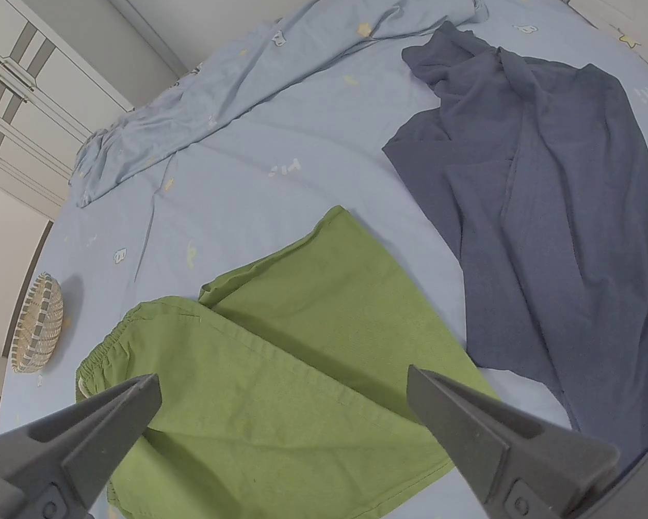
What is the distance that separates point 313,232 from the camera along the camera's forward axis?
0.311 meters

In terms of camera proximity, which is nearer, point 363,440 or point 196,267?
point 363,440

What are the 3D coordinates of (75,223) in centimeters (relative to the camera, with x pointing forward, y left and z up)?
(68.4, 87.3, 12.1)

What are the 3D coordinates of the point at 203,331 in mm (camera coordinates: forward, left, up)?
(278, 135, -84)

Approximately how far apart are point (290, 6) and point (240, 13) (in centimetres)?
26.4

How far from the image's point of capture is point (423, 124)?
0.997 ft

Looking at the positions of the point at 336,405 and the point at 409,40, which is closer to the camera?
the point at 336,405

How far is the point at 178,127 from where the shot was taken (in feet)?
1.820

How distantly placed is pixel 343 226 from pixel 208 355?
20.8 centimetres

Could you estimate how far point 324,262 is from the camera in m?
0.294

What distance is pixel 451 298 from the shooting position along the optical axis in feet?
0.786

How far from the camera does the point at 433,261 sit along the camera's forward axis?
260 millimetres

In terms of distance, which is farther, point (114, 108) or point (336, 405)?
point (114, 108)

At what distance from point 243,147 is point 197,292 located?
0.278 meters

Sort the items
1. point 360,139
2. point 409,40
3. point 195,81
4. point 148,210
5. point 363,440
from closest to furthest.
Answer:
point 363,440
point 360,139
point 409,40
point 148,210
point 195,81

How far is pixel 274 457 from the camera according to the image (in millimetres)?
219

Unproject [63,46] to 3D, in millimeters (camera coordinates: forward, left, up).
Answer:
(551, 1019, 874)

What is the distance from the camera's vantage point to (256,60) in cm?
49.8

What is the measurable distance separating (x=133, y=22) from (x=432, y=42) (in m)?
1.573

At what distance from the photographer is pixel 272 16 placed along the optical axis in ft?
3.446

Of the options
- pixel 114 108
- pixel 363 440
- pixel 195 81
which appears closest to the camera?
pixel 363 440

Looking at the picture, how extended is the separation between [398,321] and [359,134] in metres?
0.263
